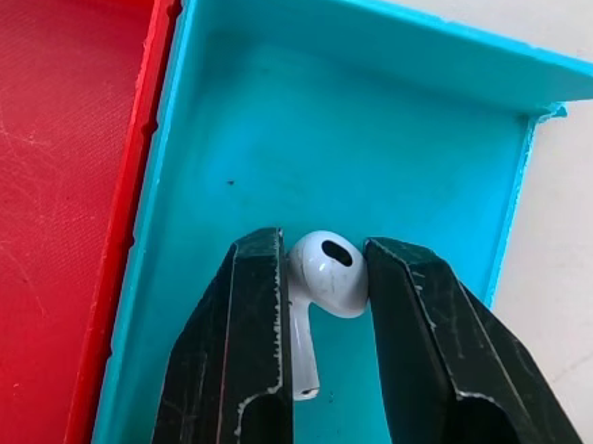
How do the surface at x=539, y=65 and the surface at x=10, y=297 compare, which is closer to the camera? surface at x=539, y=65
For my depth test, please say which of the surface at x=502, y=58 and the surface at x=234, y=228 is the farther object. surface at x=234, y=228
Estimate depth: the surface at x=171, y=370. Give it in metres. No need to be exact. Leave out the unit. 0.07
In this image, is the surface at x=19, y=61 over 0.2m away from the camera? no
